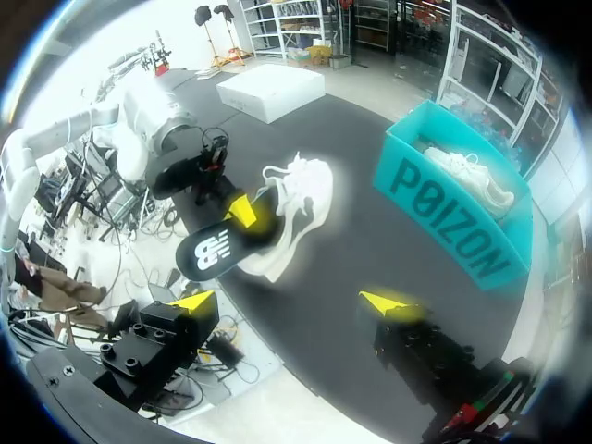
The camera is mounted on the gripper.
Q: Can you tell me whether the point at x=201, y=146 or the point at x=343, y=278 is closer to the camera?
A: The point at x=201, y=146.
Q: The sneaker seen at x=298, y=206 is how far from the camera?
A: 0.339 meters.
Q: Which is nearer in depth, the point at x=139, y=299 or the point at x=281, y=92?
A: The point at x=281, y=92.
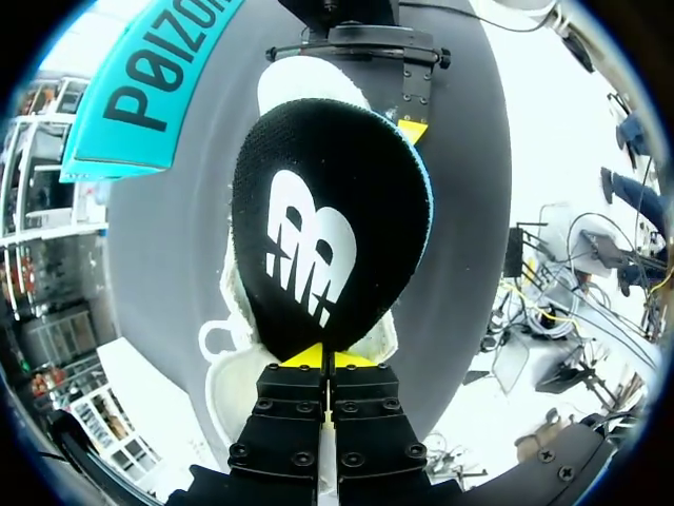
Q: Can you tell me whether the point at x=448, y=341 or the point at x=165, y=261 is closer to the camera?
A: The point at x=448, y=341.
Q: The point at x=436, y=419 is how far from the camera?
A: 0.191 meters.
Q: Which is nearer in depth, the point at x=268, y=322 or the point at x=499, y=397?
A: The point at x=268, y=322.
